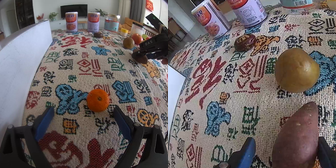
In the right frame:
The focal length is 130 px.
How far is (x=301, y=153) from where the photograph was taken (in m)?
0.076

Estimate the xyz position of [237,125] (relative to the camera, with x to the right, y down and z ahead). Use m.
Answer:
(-0.021, 0.052, 0.160)

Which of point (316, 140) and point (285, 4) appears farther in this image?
point (285, 4)

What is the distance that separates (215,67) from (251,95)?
0.125m

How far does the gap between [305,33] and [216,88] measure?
0.176 m

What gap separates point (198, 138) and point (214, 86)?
0.095 meters

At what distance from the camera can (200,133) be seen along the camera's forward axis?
192 mm

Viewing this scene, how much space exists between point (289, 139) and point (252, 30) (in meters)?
0.241

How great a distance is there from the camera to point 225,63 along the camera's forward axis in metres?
0.250

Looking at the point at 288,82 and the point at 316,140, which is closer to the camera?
the point at 316,140

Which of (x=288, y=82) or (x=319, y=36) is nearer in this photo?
(x=288, y=82)

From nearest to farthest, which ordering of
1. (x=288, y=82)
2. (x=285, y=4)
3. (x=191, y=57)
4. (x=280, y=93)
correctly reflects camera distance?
1. (x=288, y=82)
2. (x=280, y=93)
3. (x=285, y=4)
4. (x=191, y=57)

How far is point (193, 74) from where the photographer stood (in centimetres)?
30.7

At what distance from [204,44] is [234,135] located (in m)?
0.340

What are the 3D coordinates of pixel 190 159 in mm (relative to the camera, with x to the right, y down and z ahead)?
(-119, 121, 179)

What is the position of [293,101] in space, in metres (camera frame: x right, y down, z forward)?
(0.046, 0.019, 0.137)

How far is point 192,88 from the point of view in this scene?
27.5 centimetres

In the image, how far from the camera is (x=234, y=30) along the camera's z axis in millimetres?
322

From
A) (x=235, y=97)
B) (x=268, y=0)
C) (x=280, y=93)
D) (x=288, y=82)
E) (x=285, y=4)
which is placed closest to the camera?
(x=288, y=82)

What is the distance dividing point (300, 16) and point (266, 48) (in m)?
0.105

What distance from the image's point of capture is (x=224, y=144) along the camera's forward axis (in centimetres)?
15.6

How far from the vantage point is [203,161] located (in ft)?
0.529

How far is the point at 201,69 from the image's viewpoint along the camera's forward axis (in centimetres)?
29.6
